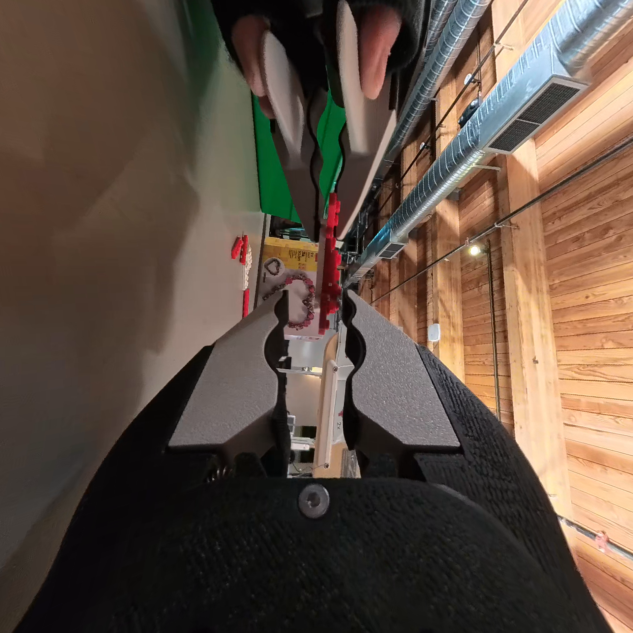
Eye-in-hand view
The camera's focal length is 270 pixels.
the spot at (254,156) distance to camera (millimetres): 320
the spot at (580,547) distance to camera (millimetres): 2151
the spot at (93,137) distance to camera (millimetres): 63
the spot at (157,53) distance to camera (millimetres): 88
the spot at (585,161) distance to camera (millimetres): 2421
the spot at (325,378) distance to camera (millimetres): 526
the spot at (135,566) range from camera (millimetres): 42
